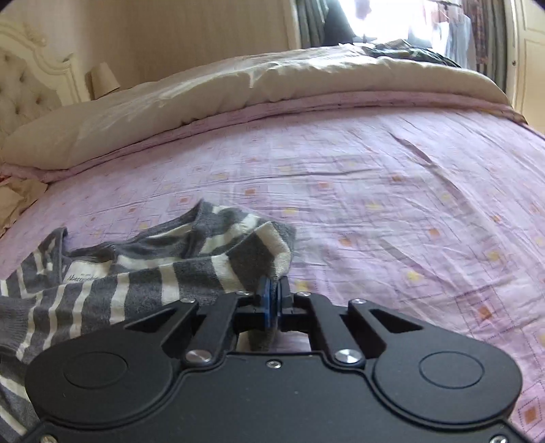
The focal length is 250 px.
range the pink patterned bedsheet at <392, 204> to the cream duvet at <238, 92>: 42 cm
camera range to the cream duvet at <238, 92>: 49 cm
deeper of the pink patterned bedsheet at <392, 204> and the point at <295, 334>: the pink patterned bedsheet at <392, 204>
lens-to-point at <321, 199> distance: 24 cm
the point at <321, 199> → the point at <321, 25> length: 210 cm
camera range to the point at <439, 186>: 23 cm
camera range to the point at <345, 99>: 48 cm
